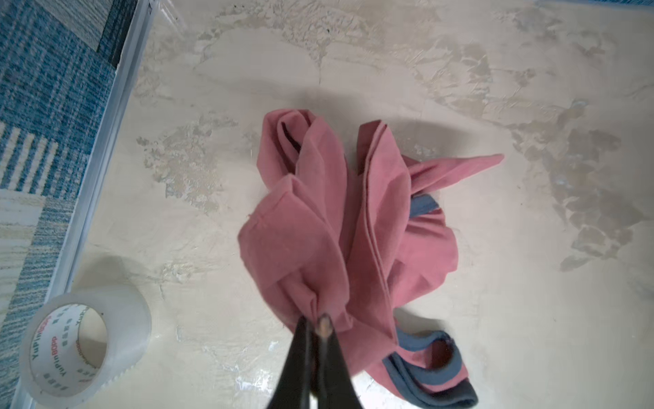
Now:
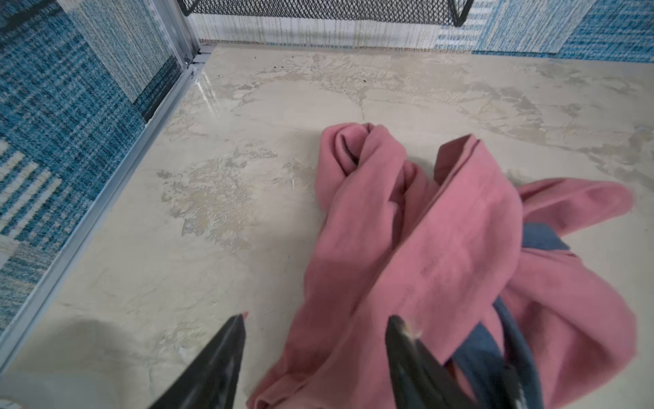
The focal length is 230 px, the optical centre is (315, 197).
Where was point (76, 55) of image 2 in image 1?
[24, 14]
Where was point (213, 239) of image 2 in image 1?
[190, 201]
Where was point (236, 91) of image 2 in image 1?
[196, 42]
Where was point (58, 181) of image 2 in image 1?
[55, 144]
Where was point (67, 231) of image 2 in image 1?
[77, 182]
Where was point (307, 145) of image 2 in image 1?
[265, 113]
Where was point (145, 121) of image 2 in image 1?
[114, 67]
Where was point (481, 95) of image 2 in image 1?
[443, 54]
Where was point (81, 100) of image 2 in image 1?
[47, 63]
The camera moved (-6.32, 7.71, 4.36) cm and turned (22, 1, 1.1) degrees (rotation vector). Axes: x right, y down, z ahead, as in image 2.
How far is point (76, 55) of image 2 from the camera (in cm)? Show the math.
Same point in image 1: (24, 14)
Lens distortion: small, but non-square pixels can throw off triangulation
Depth ≈ 26.8 cm
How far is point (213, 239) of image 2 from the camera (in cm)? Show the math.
Same point in image 1: (190, 201)
Lens distortion: small
Without the rotation = (190, 201) rotated by (-22, -1, -1.1) degrees = (174, 298)
Shift in y = 298 - 239 = 59 px
Pixels from centre = 298 - 197 = 101 px
Depth = (focal length · move down - pixels from centre · move ahead) / shift = (230 · 7.71 - 101 · 4.36) / 59 = (1773.3 - 440.36) / 59 = 1332.94 / 59 = 22.6 cm
